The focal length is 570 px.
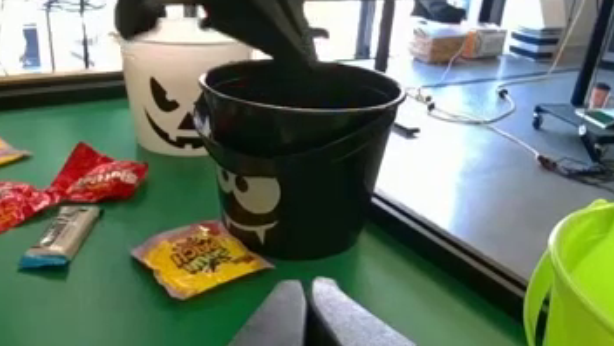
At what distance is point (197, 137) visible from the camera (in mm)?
563

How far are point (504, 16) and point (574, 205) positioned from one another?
3.05 meters

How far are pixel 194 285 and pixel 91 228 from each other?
0.395ft

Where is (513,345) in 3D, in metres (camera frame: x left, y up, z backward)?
(-0.122, -0.103, -0.344)

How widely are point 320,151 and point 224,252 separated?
100mm

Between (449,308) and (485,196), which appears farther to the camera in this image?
(485,196)

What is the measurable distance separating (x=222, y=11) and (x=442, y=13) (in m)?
4.78

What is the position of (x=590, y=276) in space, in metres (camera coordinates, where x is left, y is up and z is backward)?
(-0.124, -0.046, -0.259)

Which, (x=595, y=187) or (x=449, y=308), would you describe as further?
(x=595, y=187)

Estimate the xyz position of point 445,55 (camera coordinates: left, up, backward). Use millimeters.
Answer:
(-1178, 1004, -5092)

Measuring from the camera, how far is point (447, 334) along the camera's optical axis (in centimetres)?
34.9

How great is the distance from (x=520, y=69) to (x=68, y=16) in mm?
3791

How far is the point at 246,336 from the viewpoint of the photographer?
7.8 centimetres

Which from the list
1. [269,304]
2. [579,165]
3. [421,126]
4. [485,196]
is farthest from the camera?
[421,126]

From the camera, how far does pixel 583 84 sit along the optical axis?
3.78 m

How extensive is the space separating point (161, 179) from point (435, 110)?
350.1 cm

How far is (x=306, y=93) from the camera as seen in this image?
1.545 feet

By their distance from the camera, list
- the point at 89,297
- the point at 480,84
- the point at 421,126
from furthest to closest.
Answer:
the point at 480,84 → the point at 421,126 → the point at 89,297

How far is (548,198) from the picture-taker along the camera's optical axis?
2.74 meters

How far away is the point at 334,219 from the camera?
1.310 feet

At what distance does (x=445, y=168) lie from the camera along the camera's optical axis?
9.888ft

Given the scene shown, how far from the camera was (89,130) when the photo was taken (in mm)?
624

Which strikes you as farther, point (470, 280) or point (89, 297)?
point (470, 280)
